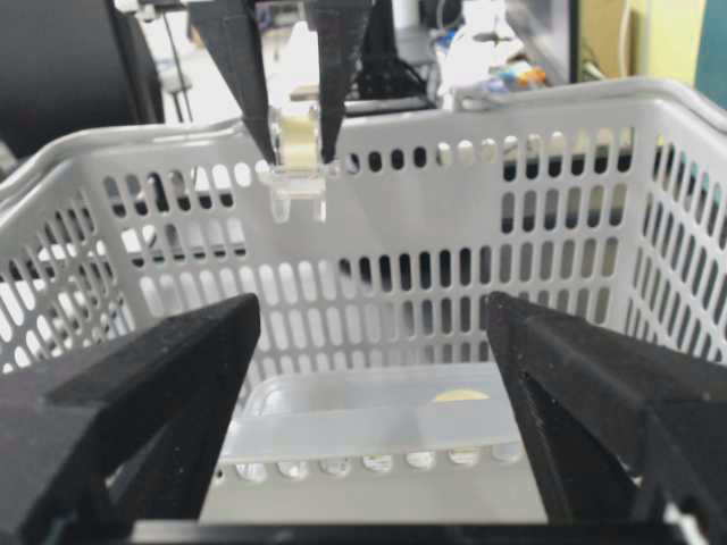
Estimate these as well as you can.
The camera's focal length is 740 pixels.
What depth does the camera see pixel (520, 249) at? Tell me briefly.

52.4 cm or so.

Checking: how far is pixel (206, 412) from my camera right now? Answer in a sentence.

I'd estimate 13.8 cm.

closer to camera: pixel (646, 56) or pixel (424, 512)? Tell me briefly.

pixel (424, 512)

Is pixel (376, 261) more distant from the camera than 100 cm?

no

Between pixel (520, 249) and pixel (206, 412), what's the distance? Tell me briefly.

About 41.4 cm.

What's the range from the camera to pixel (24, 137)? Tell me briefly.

Close to 137.4 cm.

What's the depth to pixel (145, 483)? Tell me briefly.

Estimated at 11.8 cm.

